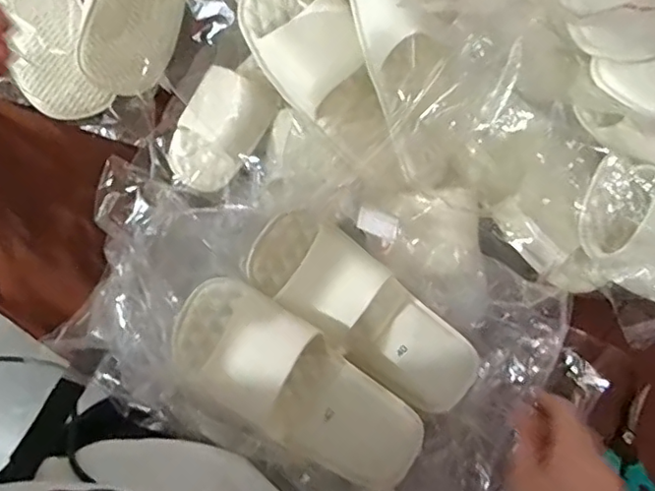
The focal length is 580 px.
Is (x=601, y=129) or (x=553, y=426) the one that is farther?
(x=601, y=129)

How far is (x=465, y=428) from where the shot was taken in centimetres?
56.8

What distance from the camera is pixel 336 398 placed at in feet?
1.681

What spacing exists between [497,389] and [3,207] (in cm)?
52.0

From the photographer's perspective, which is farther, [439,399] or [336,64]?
[439,399]

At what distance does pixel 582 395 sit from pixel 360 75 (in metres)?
0.361

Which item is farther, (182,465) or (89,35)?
(89,35)

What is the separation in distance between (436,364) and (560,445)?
0.492 ft

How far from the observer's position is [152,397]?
19.49 inches

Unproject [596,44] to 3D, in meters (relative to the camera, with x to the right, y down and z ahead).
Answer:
(0.206, -0.154, 0.453)

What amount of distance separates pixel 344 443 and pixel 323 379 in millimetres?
55

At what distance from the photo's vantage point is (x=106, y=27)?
0.561 meters

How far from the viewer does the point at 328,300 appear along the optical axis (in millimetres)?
513

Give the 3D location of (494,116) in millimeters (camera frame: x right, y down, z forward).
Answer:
(128, -100, 454)

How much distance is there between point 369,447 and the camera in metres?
0.507

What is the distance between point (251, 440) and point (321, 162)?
0.808ft

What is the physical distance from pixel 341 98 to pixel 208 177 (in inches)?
6.05

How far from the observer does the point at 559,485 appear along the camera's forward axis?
0.404m

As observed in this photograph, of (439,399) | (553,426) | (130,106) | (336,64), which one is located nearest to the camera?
(553,426)

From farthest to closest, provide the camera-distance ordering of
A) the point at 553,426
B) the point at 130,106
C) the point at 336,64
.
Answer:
the point at 130,106 > the point at 336,64 > the point at 553,426

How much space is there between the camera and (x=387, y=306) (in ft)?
1.802

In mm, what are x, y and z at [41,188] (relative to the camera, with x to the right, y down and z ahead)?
(-298, -59, 581)

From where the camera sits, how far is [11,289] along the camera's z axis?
0.576 metres
